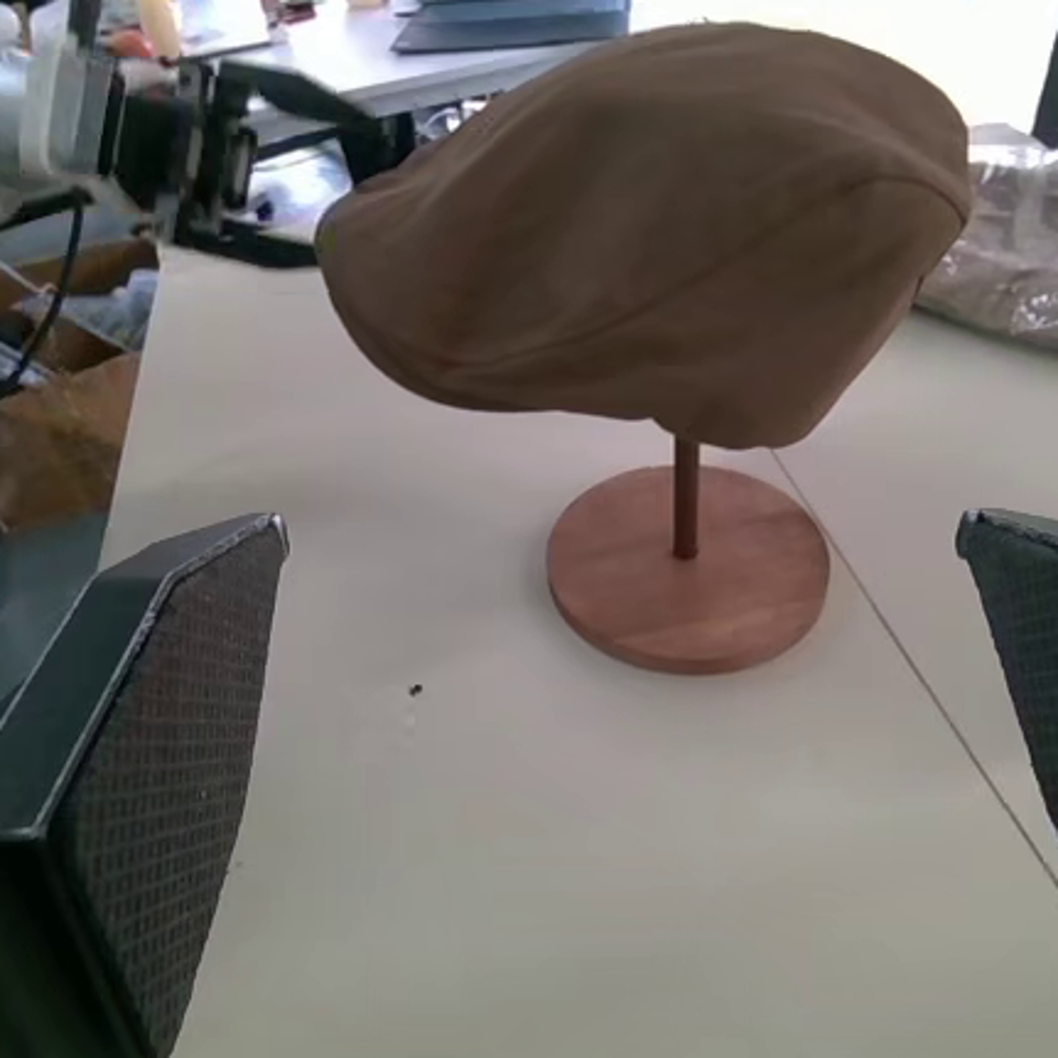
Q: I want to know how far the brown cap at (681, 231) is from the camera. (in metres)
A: 0.318 m
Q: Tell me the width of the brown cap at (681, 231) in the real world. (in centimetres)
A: 14.0 cm
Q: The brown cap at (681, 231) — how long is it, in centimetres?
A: 21.8 cm
